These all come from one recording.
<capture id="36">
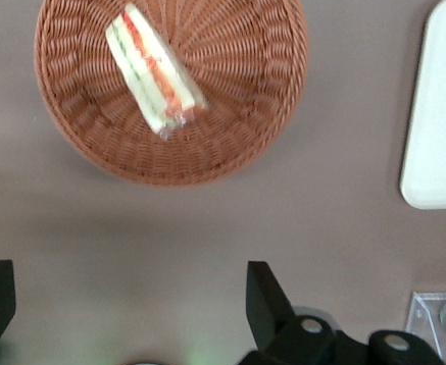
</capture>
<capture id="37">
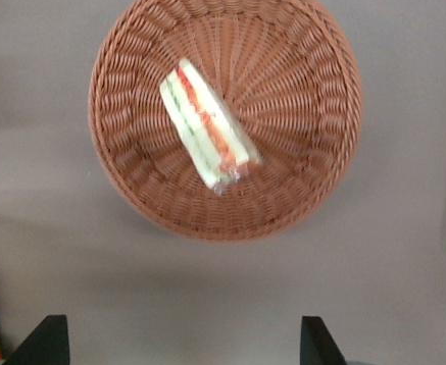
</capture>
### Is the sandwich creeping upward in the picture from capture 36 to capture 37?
no

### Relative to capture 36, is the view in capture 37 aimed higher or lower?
higher

